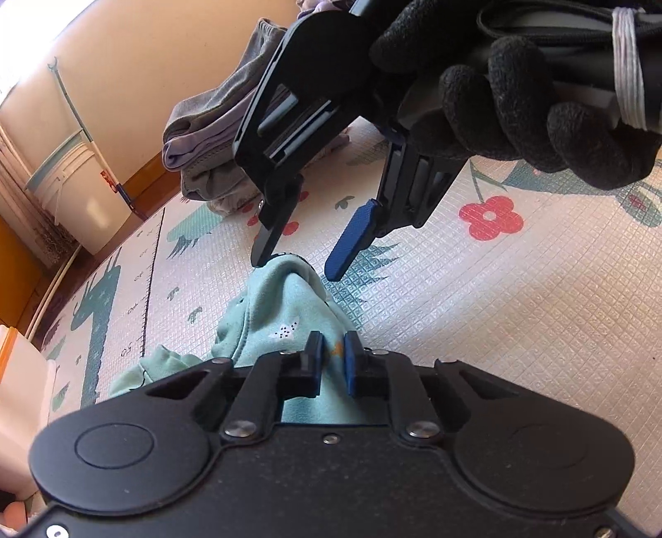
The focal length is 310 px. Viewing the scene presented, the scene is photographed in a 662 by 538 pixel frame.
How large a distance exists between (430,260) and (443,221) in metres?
0.05

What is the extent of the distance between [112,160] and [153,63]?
499 mm

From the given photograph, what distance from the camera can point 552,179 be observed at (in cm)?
23.7

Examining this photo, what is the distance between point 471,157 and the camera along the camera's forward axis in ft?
1.02

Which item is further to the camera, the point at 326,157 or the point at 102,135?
the point at 102,135

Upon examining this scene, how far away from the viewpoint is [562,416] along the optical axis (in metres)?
0.05

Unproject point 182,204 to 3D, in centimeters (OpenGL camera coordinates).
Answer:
(-37.5, 15.6, -69.2)

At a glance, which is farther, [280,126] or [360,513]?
[280,126]

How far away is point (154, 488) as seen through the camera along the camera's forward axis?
38 mm

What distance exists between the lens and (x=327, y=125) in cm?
12.6

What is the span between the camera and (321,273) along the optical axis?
29.6cm

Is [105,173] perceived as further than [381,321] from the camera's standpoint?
Yes

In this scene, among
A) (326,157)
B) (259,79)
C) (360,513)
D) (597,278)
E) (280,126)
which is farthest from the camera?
(326,157)

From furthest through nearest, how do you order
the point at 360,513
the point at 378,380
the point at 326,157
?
the point at 326,157, the point at 378,380, the point at 360,513

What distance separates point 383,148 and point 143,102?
1.28 m

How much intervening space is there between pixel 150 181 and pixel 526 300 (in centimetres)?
155.2

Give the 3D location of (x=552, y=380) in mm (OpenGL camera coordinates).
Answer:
(132, -68, -141)

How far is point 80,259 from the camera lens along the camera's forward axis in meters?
1.07

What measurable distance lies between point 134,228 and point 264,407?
1.02m

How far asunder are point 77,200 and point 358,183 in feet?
3.77

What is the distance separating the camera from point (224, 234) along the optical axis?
1.481ft

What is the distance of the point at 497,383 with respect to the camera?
0.247ft

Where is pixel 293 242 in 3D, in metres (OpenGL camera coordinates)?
(-0.045, 0.028, -0.350)
